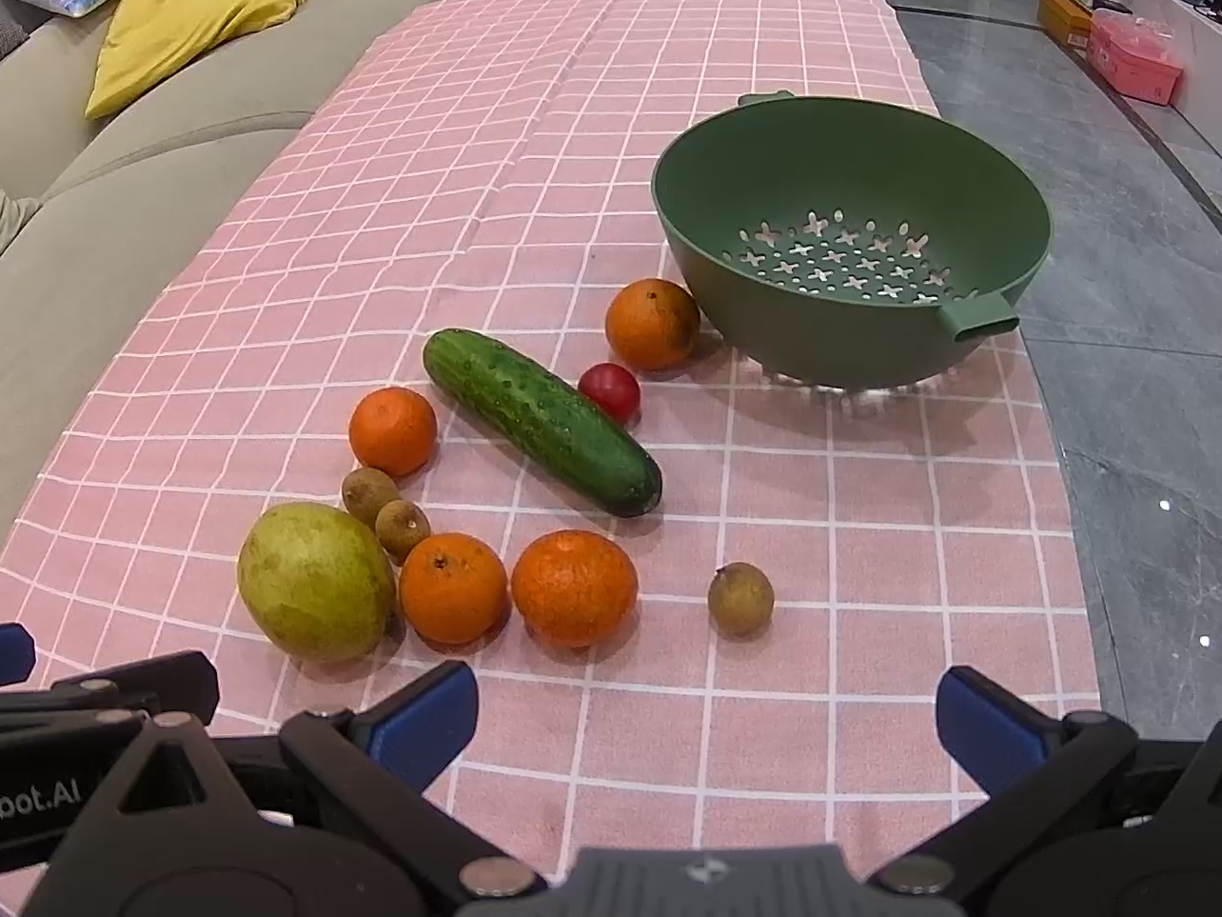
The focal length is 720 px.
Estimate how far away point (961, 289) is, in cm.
37.8
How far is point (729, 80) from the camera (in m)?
0.562
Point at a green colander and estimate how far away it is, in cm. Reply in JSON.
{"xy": [848, 232], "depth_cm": 41.9}
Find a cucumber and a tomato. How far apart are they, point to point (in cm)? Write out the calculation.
Cucumber: pixel (542, 421), depth ≈ 29.8 cm
Tomato: pixel (611, 389), depth ≈ 32.4 cm
Gap across the image ≈ 3.1 cm
Depth gap = 32.4 - 29.8 = 2.6 cm
Distance = √(gap across the image² + depth gap²) = √(3.1² + 2.6²) = 4.0 cm
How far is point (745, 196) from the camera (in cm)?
39.3
